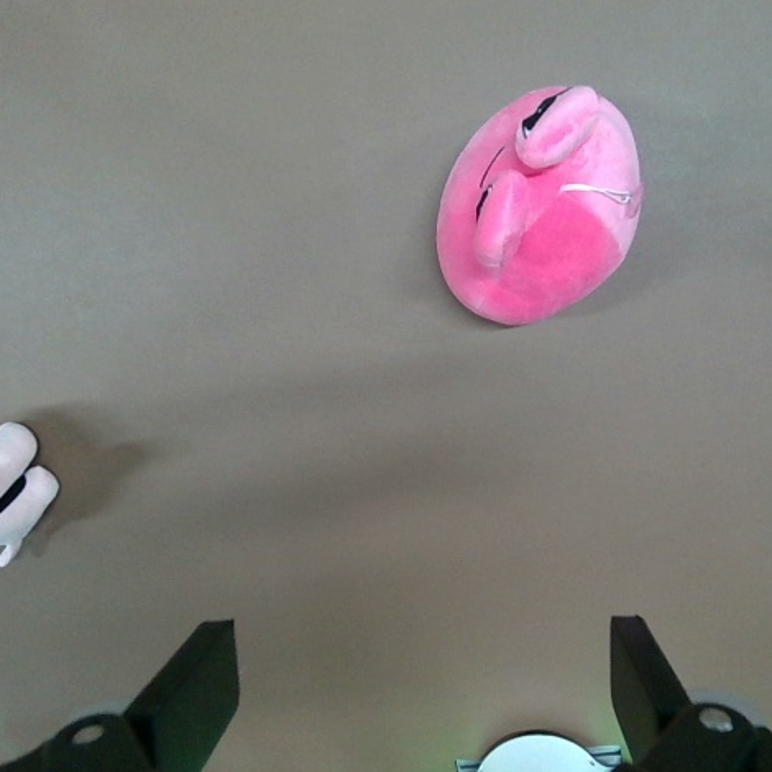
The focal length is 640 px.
With the gripper as reference, the toy at (x=541, y=201) sits to the right.
In the eye-in-hand camera, the up/down gap between the gripper's aim and the toy at (x=541, y=201) is 161 millimetres up.
The forward distance from the fingertips along the gripper's pointing direction to the toy at (x=541, y=201) is 292 millimetres.
